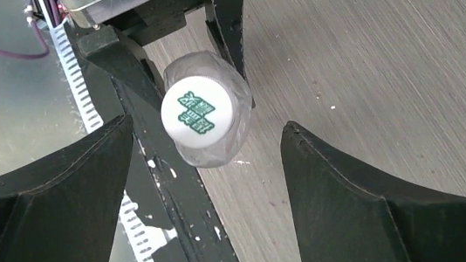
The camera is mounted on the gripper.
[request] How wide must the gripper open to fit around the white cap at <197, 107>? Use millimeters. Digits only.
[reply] 28
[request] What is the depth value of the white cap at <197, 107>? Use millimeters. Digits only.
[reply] 135
